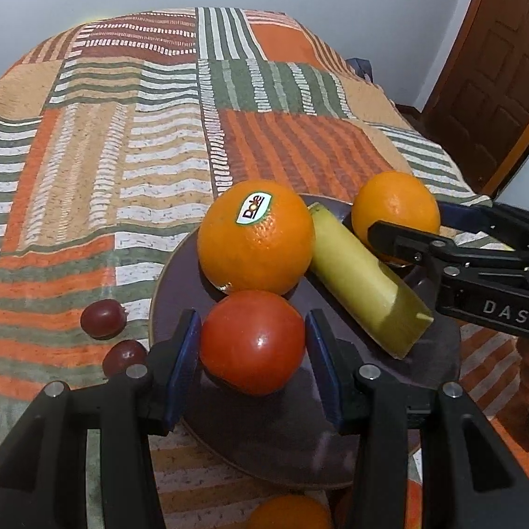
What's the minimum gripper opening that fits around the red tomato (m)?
0.044
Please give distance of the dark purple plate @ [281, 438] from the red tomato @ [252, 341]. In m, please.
0.062
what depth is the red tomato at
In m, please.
0.105
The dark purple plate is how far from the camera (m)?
0.119
